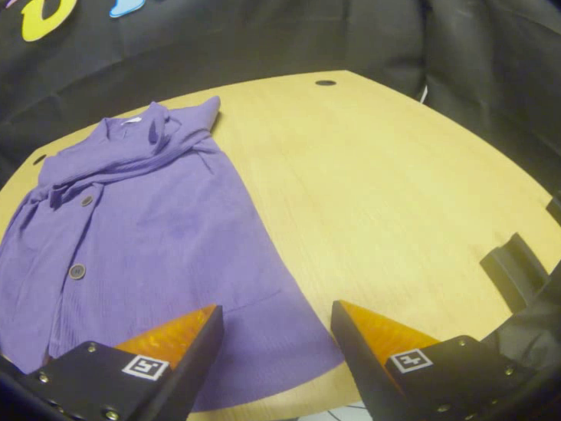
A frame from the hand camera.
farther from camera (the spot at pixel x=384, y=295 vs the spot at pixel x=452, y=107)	the spot at pixel x=452, y=107
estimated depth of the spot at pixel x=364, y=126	0.35 m
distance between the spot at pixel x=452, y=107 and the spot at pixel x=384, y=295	0.69 m
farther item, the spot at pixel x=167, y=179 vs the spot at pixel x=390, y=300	the spot at pixel x=167, y=179
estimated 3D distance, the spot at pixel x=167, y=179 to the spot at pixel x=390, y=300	0.30 m
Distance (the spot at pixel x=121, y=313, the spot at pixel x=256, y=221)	0.16 m
